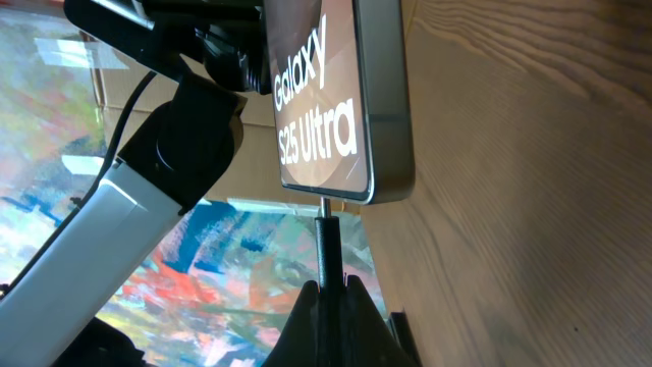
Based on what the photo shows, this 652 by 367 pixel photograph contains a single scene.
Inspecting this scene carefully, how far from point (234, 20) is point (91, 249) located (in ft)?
0.60

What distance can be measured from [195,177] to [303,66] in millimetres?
165

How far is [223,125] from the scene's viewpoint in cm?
21.9

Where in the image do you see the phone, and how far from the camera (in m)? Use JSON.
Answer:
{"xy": [321, 102], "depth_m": 0.074}

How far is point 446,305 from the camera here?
1.319 feet

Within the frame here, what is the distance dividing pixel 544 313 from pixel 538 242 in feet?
0.18

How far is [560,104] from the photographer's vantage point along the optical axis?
264 mm

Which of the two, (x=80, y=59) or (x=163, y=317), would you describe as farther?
(x=163, y=317)

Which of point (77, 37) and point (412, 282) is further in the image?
point (77, 37)

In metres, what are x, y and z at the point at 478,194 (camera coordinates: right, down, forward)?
(0.171, 0.014, 0.363)

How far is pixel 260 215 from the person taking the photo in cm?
87.2

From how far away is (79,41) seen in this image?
62.9 cm

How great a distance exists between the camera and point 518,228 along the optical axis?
0.974 ft

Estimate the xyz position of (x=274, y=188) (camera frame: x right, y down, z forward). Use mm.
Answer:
(-120, 16, 824)

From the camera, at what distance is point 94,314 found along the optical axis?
0.24m

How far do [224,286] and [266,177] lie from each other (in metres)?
0.42

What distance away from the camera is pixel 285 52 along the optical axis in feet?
0.33

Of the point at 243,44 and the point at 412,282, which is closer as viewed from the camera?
the point at 243,44
